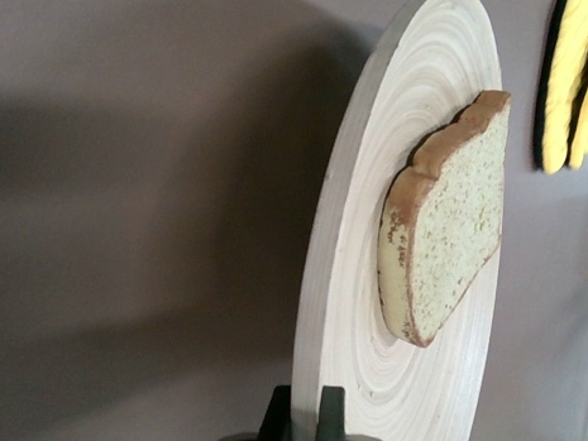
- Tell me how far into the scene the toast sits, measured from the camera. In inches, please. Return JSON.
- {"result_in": 10.1}
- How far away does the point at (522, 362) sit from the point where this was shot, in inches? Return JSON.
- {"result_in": 25.1}
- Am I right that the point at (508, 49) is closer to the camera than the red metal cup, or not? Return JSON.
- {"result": null}
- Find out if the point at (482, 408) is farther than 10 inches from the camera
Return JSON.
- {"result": true}
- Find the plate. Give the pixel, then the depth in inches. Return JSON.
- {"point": [435, 81], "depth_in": 9.7}
